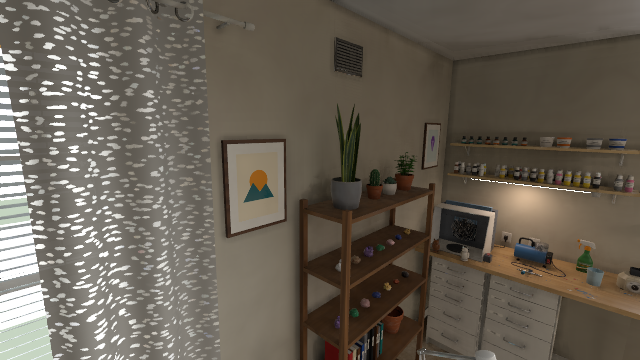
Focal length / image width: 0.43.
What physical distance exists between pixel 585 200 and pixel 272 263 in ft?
7.440

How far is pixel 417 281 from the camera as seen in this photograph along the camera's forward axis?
6.178ft

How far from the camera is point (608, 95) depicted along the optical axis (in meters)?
1.935

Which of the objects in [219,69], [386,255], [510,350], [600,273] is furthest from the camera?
[510,350]

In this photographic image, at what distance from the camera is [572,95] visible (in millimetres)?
2057

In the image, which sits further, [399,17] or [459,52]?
[459,52]

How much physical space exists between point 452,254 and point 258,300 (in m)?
1.661

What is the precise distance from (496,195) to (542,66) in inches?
40.83

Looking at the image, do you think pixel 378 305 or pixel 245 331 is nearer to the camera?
pixel 245 331

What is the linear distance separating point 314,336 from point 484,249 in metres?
1.428

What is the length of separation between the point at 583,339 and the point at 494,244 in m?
0.865

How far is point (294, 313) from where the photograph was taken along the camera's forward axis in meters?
1.486

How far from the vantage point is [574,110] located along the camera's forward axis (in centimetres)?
205.9

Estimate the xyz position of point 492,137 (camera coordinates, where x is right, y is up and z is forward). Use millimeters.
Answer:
(1452, 358, 2431)

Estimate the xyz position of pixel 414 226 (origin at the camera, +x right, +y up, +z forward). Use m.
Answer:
(0.794, -0.391, 2.426)

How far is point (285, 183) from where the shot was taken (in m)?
1.304

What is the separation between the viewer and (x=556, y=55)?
2.090 m

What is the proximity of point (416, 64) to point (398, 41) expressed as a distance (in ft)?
0.962

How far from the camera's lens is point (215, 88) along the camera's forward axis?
40.61 inches

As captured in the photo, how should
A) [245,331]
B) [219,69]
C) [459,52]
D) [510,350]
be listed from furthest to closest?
[459,52] → [510,350] → [245,331] → [219,69]

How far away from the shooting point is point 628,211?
6.352ft

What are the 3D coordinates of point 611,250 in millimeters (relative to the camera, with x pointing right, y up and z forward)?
(2035, -492, 2016)

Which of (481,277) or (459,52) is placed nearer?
(481,277)
